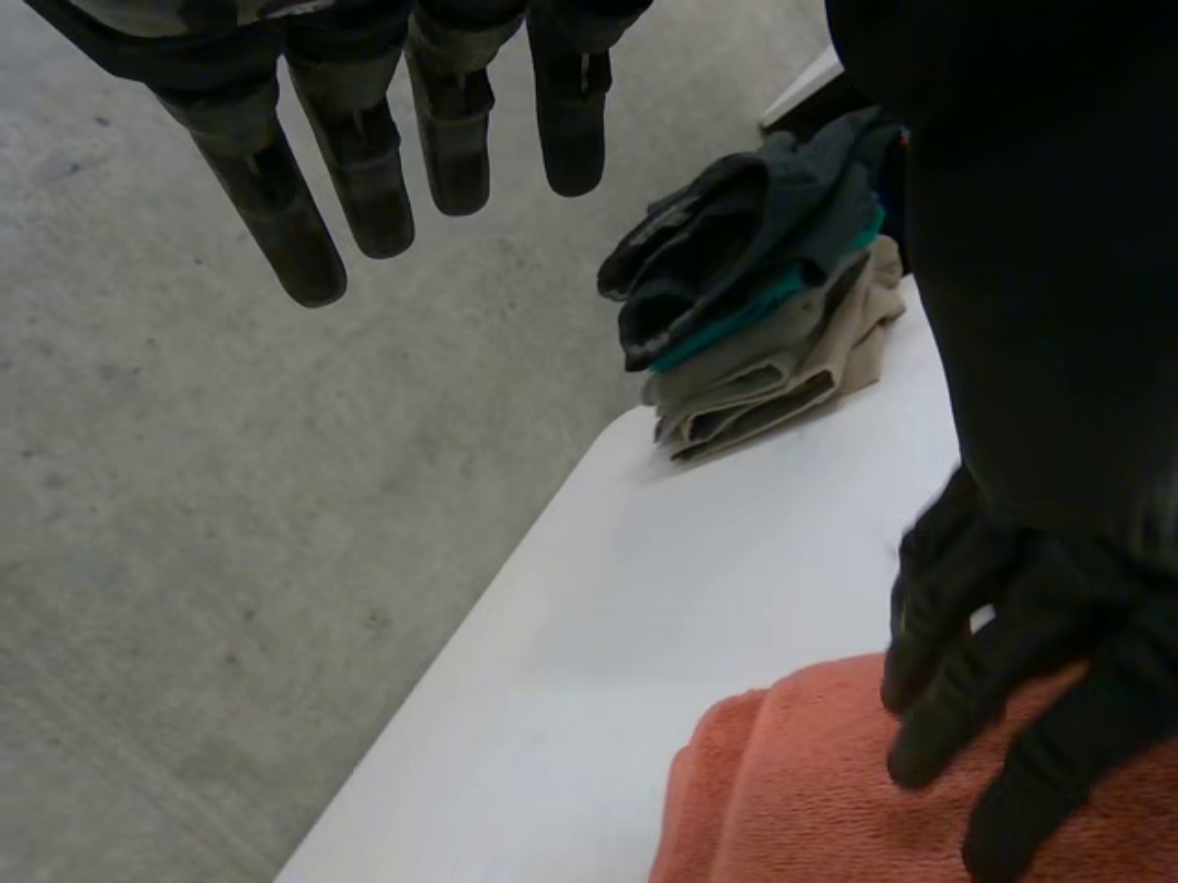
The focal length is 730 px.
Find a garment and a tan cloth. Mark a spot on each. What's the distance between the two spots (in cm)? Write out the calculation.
Garment: at (786, 203), depth ≈ 49.4 cm
Tan cloth: at (775, 387), depth ≈ 58.7 cm
Gap in the image plane ≈ 12.0 cm
Depth gap = 58.7 - 49.4 = 9.3 cm
Straight-line distance = sqrt(gap in the image plane^2 + depth gap^2) = sqrt(12.0^2 + 9.3^2) = 15.2 cm
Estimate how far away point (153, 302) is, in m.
0.660
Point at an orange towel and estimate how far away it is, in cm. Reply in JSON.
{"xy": [783, 795], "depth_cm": 27.8}
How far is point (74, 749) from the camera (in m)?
0.533
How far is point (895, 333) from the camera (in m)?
0.625
